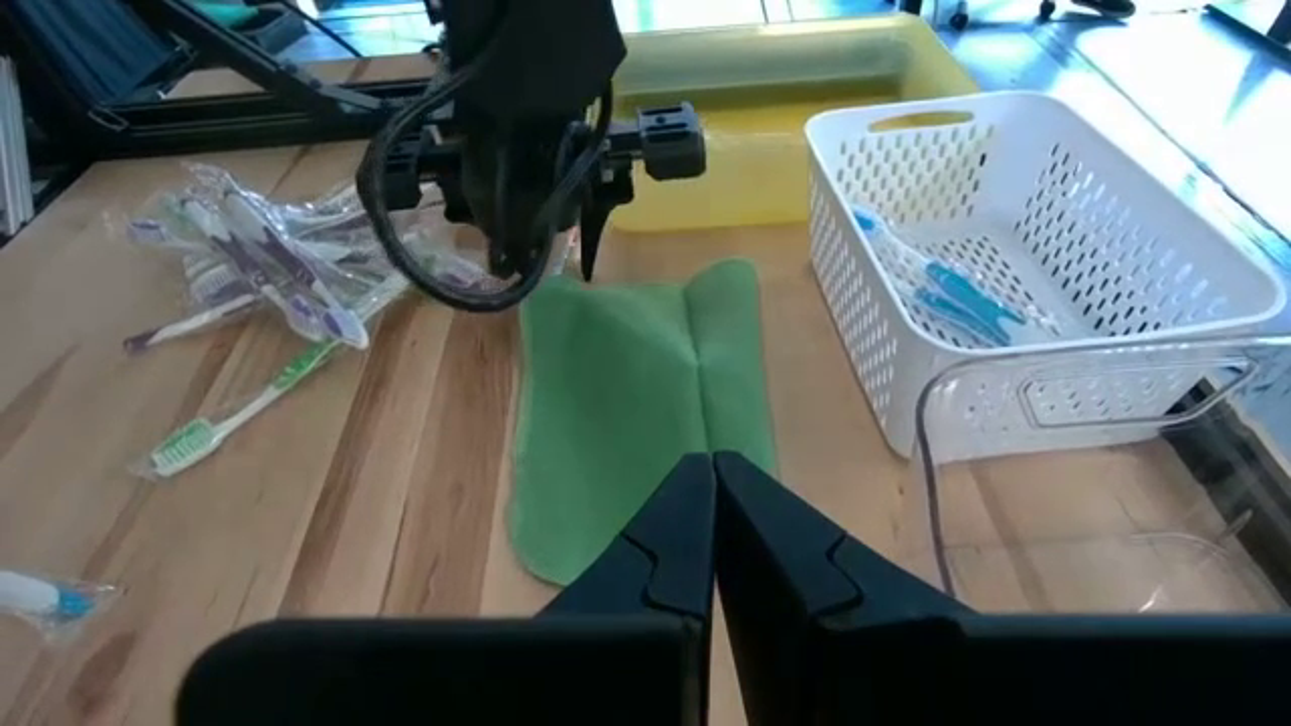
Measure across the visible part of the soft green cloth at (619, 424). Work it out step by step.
Physical size ≈ 12.4 cm
Opposite edges: (518, 435), (767, 410)
Apparent size = √((767 - 518)² + (435 - 410)²) = 250 px
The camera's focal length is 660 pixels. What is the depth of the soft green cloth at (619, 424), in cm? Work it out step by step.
Depth = focal length · physical size / apparent size = 660 · 12.4 / 250 = 32.7 cm
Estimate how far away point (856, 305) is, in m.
0.31
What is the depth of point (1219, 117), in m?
2.08
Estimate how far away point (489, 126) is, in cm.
25.1
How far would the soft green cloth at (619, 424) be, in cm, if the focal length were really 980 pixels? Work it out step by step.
Depth = focal length · physical size / apparent size = 980 · 12.4 / 250 = 48.6 cm
